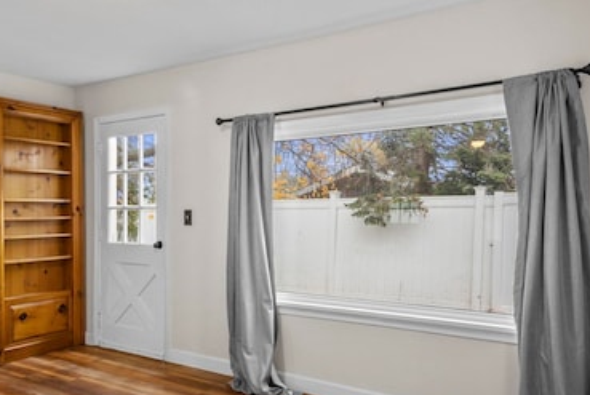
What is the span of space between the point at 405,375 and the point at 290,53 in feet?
7.58

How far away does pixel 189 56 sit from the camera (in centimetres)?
406

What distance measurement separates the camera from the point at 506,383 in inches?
117

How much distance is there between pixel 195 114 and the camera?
13.8 feet

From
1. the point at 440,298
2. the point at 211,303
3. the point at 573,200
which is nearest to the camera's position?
the point at 573,200

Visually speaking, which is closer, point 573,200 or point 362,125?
point 573,200

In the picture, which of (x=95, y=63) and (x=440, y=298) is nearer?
(x=440, y=298)

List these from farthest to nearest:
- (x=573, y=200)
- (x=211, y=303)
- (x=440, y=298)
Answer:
(x=211, y=303) > (x=440, y=298) > (x=573, y=200)

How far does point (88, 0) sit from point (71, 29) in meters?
0.54

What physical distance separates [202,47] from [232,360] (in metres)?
2.33

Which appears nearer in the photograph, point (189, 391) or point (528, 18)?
point (528, 18)

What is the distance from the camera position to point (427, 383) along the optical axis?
3.19 meters

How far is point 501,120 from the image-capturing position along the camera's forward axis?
10.2 feet

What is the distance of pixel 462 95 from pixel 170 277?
268 centimetres

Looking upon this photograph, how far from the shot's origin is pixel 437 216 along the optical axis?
10.9 feet

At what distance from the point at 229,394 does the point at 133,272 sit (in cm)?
158

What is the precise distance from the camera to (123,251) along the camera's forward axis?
15.2 ft

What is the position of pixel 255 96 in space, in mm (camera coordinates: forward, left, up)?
(3892, 311, 755)

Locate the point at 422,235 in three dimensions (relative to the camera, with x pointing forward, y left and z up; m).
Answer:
(3.36, -0.81, -0.25)

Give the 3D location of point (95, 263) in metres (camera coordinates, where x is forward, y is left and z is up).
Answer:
(4.81, 1.93, -0.63)

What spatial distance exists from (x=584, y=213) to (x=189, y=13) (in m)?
2.47

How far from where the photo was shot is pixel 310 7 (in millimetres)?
3138

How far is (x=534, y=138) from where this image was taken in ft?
9.22
